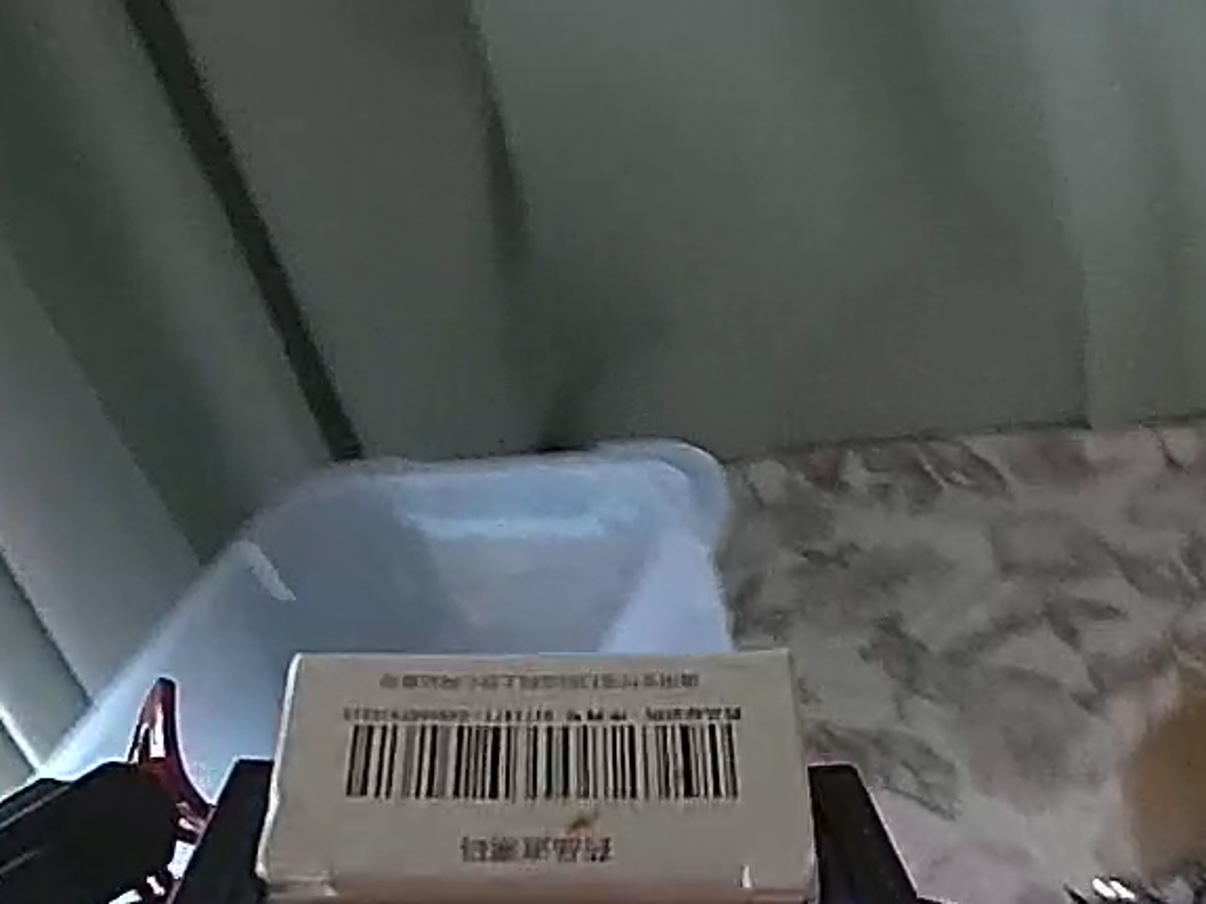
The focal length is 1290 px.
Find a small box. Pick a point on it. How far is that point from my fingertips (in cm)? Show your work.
Where the fingertips would meet: at (537, 798), depth ≈ 12.9 cm
Small box: at (533, 873), depth ≈ 10.0 cm
Forward = object depth − fingertip depth = 10.0 − 12.9 = -2.9 cm
Right of the fingertips ≈ -0.1 cm
Down from the fingertips ≈ -0.2 cm
Total distance = √(forward² + right² + down²) = √((-2.9)² + (-0.1)² + (-0.2)²) = 2.9 cm
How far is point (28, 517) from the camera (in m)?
0.481
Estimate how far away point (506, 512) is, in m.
0.492
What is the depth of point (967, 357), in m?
0.599
